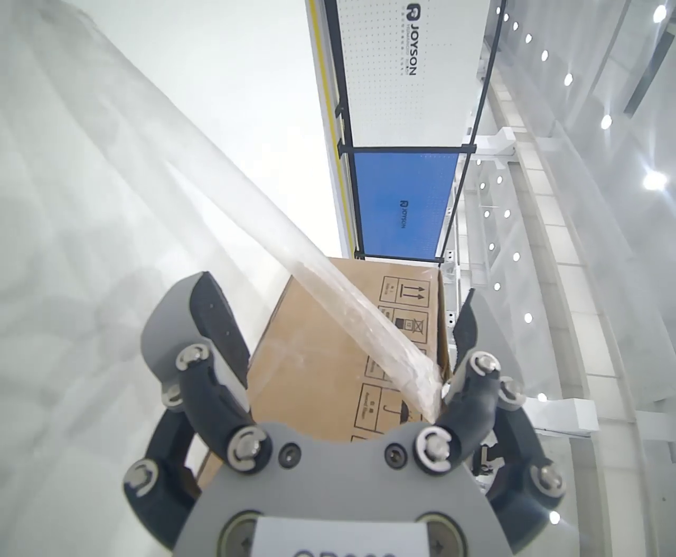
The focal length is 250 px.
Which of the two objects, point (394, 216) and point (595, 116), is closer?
point (394, 216)

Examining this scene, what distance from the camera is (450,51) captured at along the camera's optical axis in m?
1.547

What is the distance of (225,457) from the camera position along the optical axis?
2.41 inches

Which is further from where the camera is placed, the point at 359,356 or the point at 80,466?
the point at 359,356

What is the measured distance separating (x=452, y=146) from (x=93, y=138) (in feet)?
7.874

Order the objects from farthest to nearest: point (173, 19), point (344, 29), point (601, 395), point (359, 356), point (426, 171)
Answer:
point (601, 395), point (426, 171), point (344, 29), point (359, 356), point (173, 19)

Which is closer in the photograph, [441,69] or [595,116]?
[441,69]

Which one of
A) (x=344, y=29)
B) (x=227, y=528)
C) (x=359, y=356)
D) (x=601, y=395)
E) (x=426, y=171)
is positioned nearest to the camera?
(x=227, y=528)

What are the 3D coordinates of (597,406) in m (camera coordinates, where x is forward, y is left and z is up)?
(4.050, -4.478, -2.269)

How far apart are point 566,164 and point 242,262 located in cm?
816.3

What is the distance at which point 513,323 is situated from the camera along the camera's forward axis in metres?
5.787

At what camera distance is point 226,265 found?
195 millimetres

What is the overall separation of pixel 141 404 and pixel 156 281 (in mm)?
70

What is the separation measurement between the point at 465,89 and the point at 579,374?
18.424ft

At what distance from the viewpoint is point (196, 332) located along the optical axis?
0.264 ft

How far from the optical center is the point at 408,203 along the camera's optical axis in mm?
2563

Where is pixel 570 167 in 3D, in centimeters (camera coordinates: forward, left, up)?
(561.6, -537.5, 263.4)

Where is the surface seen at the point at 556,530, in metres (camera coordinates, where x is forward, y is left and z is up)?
(3.988, -3.907, -4.628)

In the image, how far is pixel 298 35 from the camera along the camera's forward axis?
0.836ft

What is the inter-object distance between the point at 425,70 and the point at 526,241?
597.9cm

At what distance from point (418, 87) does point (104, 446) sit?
229.7 cm

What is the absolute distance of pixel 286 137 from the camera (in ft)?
0.851

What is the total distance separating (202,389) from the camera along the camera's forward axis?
0.229 feet
